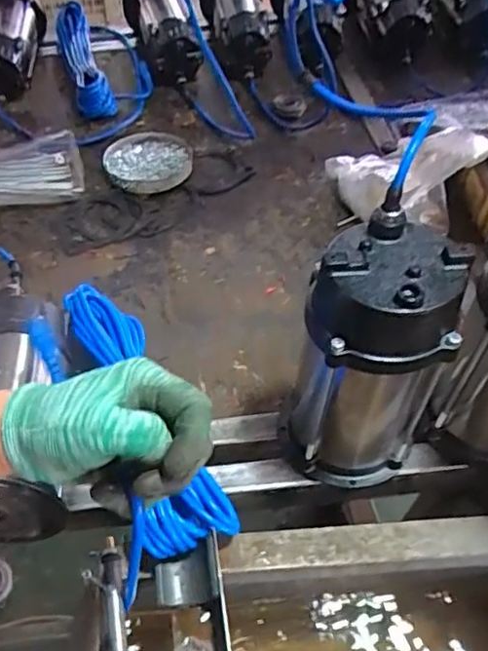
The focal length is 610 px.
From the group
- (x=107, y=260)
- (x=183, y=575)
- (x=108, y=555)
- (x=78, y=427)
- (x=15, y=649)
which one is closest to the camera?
(x=78, y=427)

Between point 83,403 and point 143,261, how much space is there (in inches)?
21.69

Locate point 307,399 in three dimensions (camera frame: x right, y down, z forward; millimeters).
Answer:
(61, 77, 618)

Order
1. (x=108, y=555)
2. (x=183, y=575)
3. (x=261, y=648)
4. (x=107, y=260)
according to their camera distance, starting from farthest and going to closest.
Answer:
(x=107, y=260), (x=261, y=648), (x=183, y=575), (x=108, y=555)

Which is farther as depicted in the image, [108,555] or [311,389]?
[311,389]

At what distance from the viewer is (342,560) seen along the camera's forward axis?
607 millimetres

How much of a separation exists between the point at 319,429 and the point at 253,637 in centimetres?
24.9

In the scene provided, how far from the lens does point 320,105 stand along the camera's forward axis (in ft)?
3.69

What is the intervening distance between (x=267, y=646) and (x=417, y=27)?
105.2cm

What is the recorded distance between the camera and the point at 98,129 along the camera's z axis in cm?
109.2

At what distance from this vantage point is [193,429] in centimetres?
35.4

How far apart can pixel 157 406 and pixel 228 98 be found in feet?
2.81

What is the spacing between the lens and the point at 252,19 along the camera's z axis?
1176 millimetres

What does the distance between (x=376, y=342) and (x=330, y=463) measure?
17.6 cm

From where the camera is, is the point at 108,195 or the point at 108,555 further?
the point at 108,195

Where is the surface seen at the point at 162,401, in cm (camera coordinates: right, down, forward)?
(-5.0, 4.7, 36.0)

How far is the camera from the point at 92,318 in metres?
0.74

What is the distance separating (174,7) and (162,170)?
1.530ft

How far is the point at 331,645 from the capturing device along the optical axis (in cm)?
62.8

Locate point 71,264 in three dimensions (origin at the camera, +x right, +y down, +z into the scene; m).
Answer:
(-0.251, -0.084, 0.870)

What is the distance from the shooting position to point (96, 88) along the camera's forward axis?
1.09 metres

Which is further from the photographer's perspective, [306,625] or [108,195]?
[108,195]

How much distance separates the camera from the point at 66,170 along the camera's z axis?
1.00 meters
